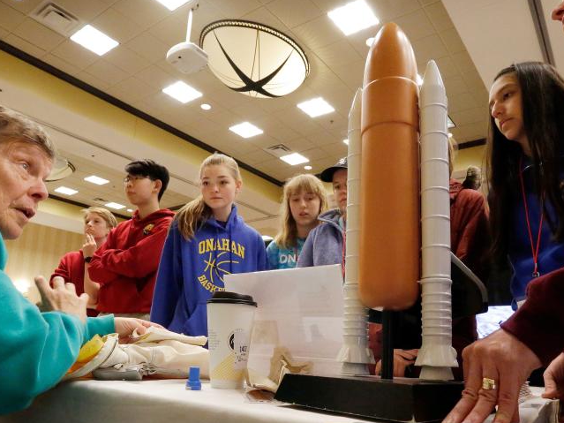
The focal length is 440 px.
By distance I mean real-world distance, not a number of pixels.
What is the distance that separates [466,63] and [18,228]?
5.82 metres

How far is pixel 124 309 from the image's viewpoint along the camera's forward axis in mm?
2584

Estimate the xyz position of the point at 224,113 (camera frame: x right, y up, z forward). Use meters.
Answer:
(-0.91, 1.53, 6.88)

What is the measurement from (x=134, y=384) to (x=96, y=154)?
6844mm

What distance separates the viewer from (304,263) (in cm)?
210

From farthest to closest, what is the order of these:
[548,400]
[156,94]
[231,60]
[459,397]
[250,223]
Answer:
[250,223] > [156,94] > [231,60] > [548,400] > [459,397]

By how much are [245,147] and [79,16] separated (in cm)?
376

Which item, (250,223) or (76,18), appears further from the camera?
(250,223)

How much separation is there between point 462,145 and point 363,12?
3.97 metres

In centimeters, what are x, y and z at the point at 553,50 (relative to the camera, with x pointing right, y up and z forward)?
(263, 156, 455)

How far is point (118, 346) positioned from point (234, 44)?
4.20 meters

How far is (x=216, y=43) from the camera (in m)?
4.63

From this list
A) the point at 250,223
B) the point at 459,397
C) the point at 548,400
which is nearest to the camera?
the point at 459,397

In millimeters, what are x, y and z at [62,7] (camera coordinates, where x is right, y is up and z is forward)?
(-2393, 2217, 4680)

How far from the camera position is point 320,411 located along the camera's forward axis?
22.3 inches

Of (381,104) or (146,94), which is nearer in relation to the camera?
(381,104)

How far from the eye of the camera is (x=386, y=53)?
2.23ft

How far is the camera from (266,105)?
21.6 feet

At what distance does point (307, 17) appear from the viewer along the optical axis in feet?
15.9

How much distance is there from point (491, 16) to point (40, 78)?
5.35 meters

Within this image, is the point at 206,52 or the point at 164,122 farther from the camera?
the point at 164,122

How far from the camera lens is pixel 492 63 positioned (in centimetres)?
486

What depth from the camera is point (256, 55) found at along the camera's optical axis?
4.68 meters
